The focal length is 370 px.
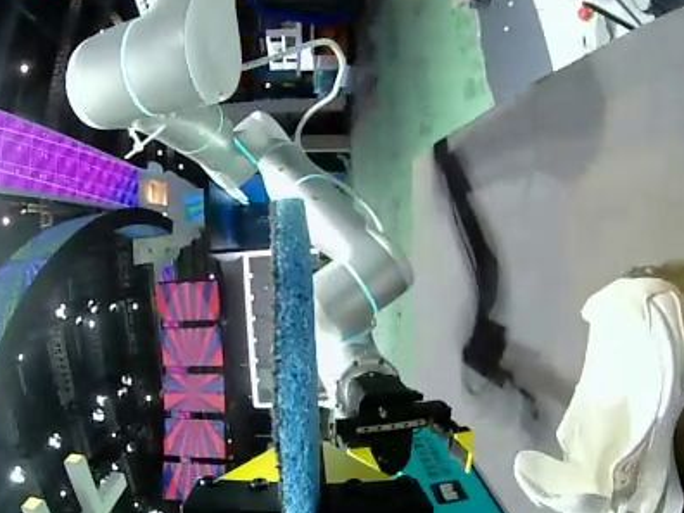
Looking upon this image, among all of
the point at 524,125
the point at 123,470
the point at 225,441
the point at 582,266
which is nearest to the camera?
the point at 582,266

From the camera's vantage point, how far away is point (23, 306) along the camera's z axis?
10.531 feet

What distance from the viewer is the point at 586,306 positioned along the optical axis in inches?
8.19

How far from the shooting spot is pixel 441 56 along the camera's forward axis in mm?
2352

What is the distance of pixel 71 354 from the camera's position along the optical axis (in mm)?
4447

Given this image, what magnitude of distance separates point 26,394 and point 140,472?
10.450 ft

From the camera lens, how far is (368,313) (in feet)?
1.65

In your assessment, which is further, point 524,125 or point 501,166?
point 501,166

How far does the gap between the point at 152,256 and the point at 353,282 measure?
6968mm

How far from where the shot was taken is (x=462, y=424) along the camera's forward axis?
25.06 inches

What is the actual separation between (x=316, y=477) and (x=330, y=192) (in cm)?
50.3

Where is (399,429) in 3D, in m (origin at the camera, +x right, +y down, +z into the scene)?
(0.065, 0.185, 0.361)

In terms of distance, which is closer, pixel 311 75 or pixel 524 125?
pixel 524 125

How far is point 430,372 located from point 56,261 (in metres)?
5.11

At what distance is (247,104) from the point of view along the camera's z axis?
5820mm

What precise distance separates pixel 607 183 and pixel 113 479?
7.12 meters

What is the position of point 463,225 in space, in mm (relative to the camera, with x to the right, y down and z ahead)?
(227, -63, 660)

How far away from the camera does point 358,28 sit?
15.628ft

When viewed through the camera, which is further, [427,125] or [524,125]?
[427,125]

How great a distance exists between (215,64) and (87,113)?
0.14m

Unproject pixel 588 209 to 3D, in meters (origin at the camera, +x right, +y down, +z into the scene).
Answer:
(0.267, -0.061, 0.332)

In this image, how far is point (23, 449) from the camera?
3.03m

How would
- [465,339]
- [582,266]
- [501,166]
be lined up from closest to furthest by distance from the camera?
[582,266] < [501,166] < [465,339]
